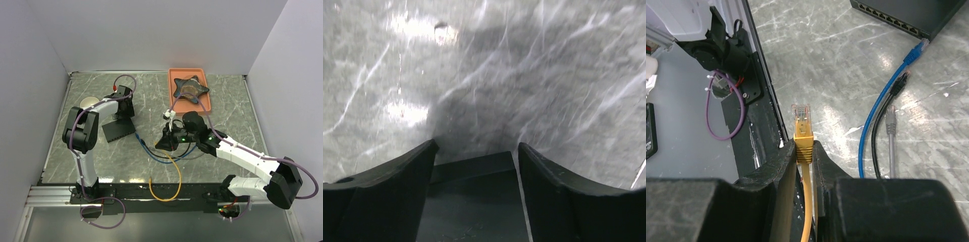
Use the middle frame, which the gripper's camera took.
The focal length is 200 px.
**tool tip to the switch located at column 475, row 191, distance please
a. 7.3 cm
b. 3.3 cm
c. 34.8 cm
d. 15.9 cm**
b

